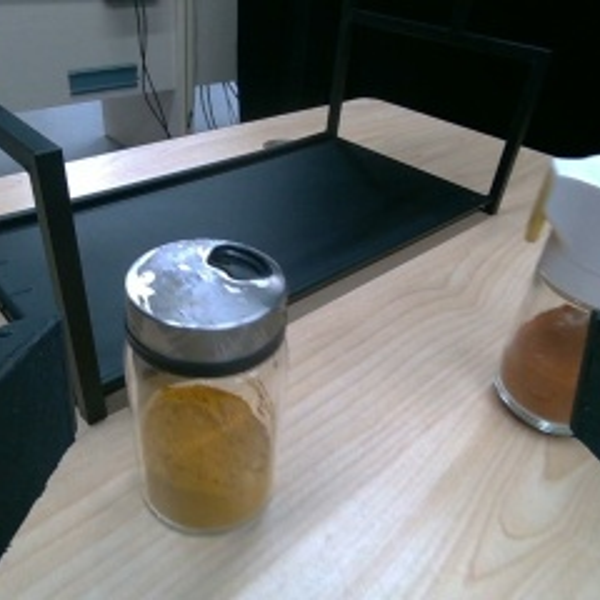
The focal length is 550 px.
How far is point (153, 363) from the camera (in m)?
0.185
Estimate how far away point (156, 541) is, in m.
0.232
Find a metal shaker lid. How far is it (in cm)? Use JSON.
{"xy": [188, 311], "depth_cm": 17.8}
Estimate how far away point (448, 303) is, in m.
0.392
